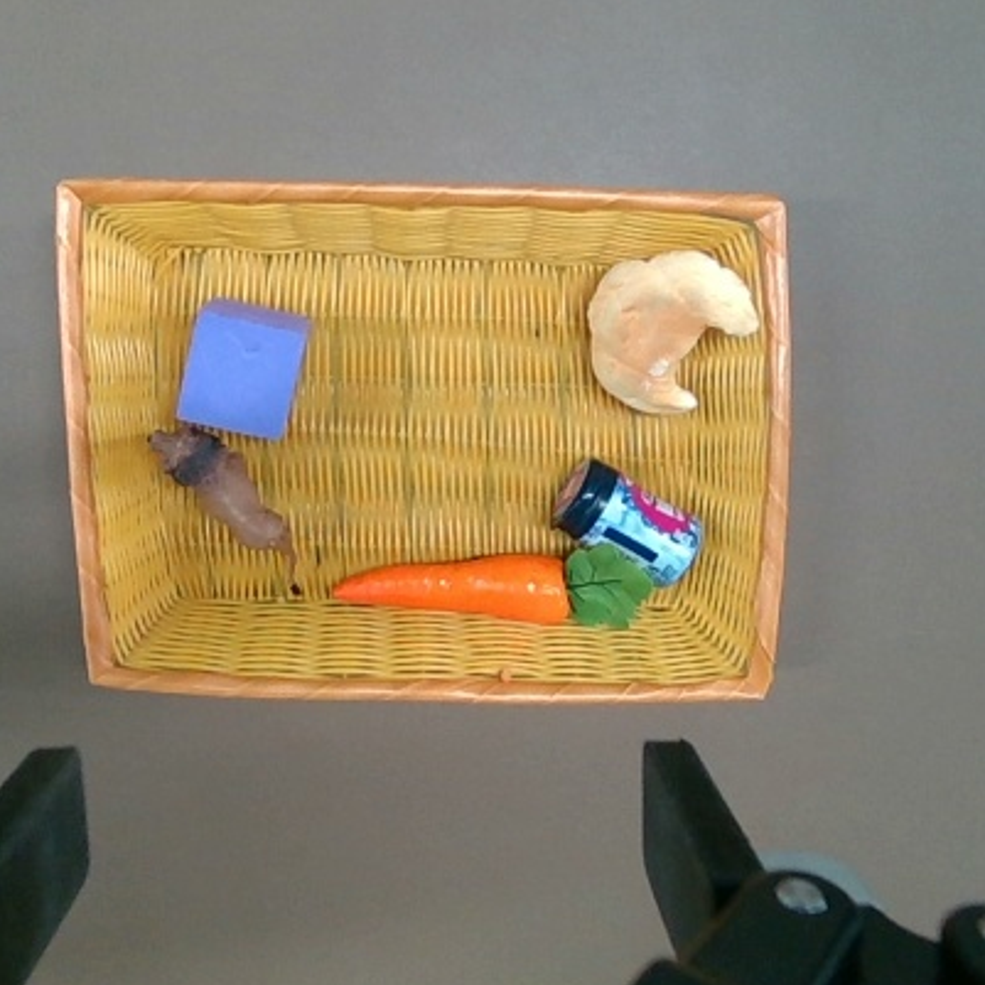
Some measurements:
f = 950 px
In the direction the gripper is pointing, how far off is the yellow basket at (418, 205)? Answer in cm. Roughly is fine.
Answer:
36cm.
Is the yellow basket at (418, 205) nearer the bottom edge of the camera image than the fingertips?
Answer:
No.
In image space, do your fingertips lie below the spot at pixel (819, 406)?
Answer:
Yes.
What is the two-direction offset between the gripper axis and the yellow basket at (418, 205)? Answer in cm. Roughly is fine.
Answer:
Right by 1cm / up by 13cm.
